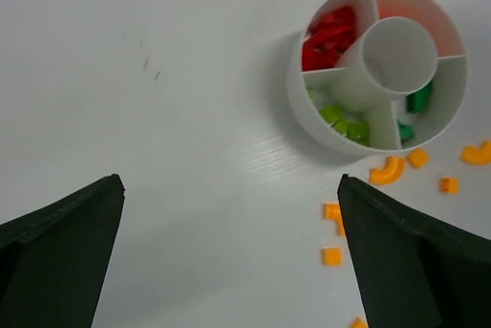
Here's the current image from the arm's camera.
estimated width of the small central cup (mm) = 99
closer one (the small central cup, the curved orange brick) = small central cup
